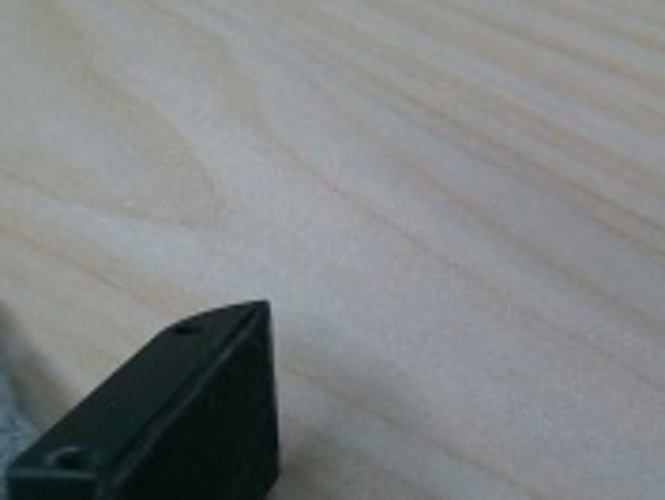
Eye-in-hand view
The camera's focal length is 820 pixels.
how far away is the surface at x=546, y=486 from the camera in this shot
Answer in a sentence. That's 9.8 cm.
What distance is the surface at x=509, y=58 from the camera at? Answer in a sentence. The surface at x=509, y=58 sits about 13.6 cm away.
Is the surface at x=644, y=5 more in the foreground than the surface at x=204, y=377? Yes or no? No.
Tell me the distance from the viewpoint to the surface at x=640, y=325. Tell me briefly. Around 10.7 cm.
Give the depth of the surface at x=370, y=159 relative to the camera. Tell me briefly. 13.0 cm.
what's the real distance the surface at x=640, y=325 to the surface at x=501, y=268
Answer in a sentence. It's about 2.1 cm.
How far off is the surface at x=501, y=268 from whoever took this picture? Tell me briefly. Estimated at 11.6 cm.
